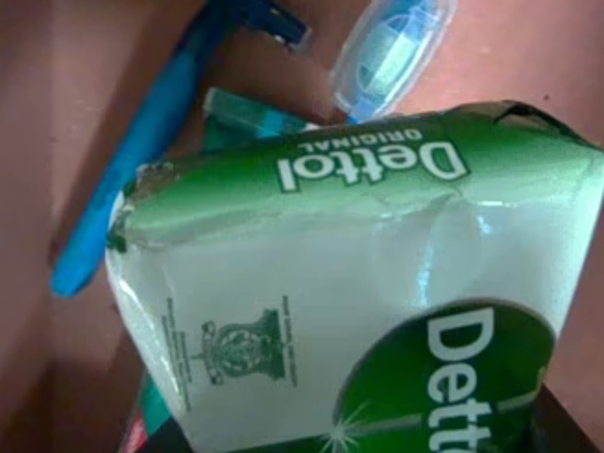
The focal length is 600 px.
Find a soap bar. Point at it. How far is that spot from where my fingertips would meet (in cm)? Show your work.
Where the fingertips would meet: at (335, 407), depth: about 9.5 cm
Soap bar: at (348, 259), depth: about 5.8 cm
Forward = object depth - fingertip depth = 5.8 - 9.5 = -3.7 cm
Right of the fingertips: about 0.1 cm
Down from the fingertips: about -2.8 cm
Straight-line distance = sqrt(forward^2 + right^2 + down^2) = sqrt((-3.7)^2 + 0.1^2 + (-2.8)^2) = 4.6 cm
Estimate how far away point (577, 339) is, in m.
0.17
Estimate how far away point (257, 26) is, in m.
0.16
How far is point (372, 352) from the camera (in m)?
0.06
